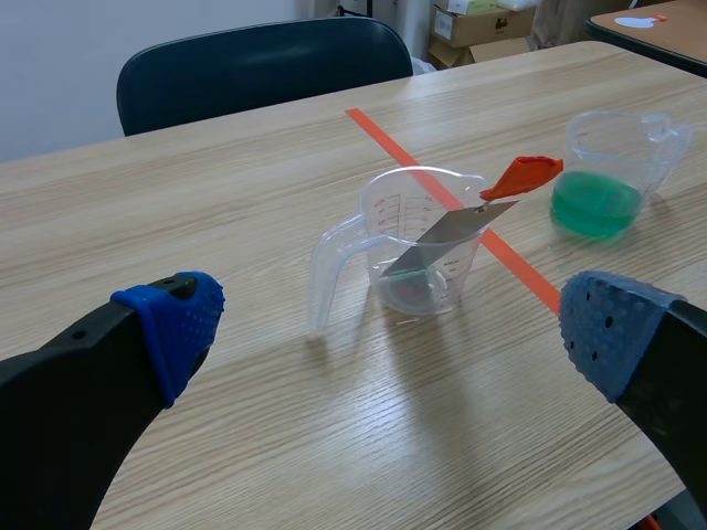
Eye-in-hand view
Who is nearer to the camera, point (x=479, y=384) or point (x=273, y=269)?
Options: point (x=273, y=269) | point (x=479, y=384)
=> point (x=479, y=384)
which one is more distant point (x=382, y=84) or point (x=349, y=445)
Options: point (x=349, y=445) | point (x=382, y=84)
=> point (x=382, y=84)
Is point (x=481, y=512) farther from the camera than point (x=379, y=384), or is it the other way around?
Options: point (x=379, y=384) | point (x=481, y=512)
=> point (x=379, y=384)
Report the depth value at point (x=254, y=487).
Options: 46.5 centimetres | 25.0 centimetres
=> 25.0 centimetres
